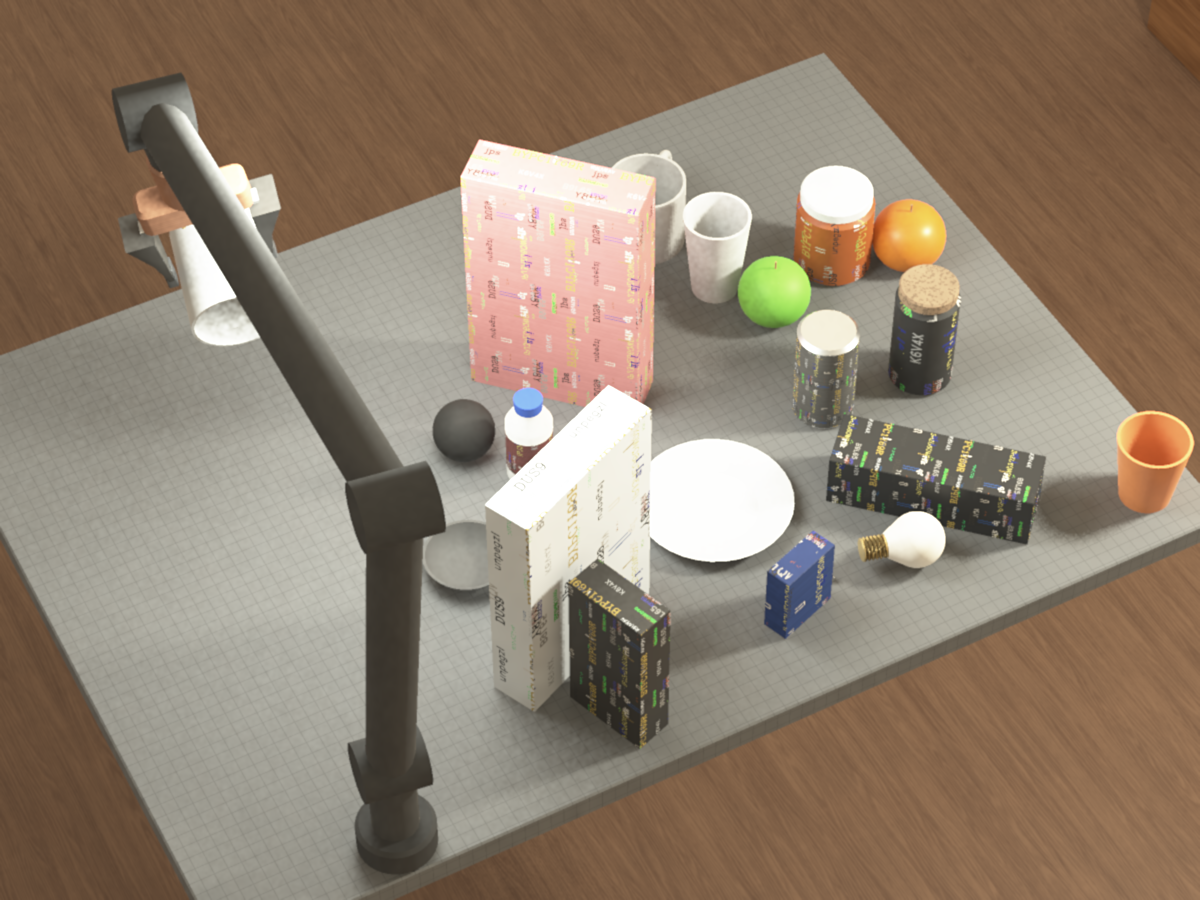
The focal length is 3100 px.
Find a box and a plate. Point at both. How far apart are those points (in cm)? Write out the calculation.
Box: at (558, 274), depth: about 319.2 cm
Plate: at (718, 500), depth: about 324.1 cm
Offset in the image plane: about 28.7 cm
Depth offset = 324.1 - 319.2 = 4.9 cm
Distance = sqrt(offset in the image plane^2 + depth offset^2) = sqrt(28.7^2 + 4.9^2) = 29.1 cm
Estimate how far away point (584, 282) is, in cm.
318.8
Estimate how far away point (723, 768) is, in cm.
409.4
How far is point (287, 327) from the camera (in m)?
2.57
